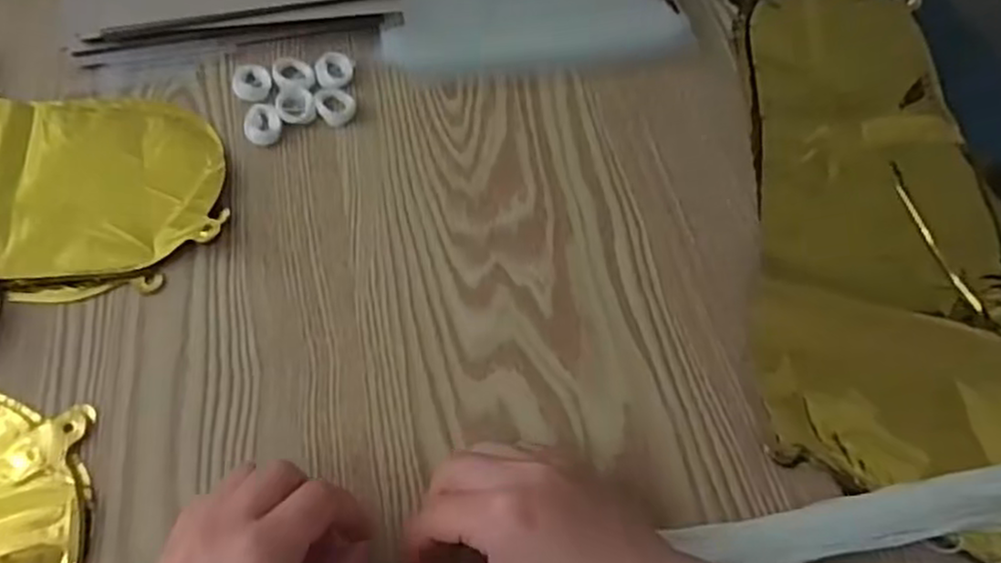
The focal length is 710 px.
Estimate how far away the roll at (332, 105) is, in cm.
44.3
